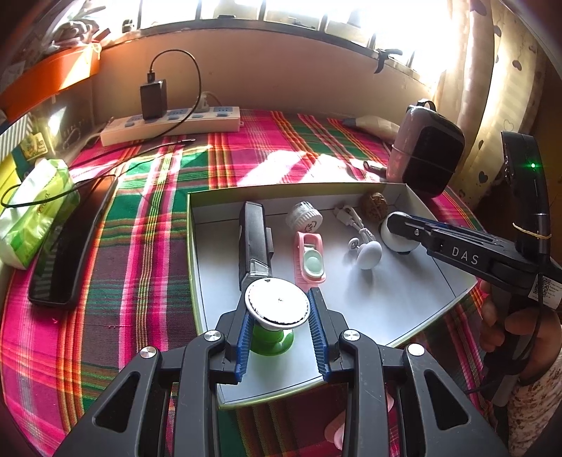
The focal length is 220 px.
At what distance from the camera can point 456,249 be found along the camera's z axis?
0.320 feet

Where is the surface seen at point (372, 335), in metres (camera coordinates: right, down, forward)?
(0.068, 0.071, 0.138)

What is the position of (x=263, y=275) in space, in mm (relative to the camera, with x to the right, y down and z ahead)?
(-10, 22, 129)

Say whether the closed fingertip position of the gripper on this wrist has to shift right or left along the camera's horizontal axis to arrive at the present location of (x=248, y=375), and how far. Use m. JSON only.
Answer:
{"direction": "left", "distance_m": 0.019}

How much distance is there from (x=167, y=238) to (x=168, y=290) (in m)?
0.048

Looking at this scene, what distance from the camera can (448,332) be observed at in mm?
146

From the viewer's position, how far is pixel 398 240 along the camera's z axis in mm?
183

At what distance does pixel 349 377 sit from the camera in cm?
6.5

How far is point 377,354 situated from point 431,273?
6.85 inches

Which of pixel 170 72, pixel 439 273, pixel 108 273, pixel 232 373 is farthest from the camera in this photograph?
pixel 170 72

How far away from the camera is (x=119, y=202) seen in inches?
7.08

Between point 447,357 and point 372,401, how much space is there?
0.161 metres

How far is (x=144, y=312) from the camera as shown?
0.398 ft

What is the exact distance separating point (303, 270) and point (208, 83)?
1.492 ft

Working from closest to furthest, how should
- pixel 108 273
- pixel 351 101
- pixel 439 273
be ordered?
pixel 108 273
pixel 439 273
pixel 351 101

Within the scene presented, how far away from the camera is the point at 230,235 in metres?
0.176

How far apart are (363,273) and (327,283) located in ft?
0.122

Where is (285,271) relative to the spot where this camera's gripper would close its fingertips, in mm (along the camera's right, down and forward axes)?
(4, -10, 32)

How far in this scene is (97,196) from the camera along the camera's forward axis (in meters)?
0.166

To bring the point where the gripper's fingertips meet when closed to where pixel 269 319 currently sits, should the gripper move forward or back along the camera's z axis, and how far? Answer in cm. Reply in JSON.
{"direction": "back", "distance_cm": 3.7}

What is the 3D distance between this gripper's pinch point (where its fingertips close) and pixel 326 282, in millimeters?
49

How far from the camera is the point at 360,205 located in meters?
0.218

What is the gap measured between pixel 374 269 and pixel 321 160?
7.09 inches

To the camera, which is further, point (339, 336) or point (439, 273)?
point (439, 273)

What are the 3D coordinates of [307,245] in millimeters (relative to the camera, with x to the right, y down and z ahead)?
(20, 5, 161)

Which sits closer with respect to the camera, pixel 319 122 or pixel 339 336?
pixel 339 336

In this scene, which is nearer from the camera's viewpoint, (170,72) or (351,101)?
(170,72)
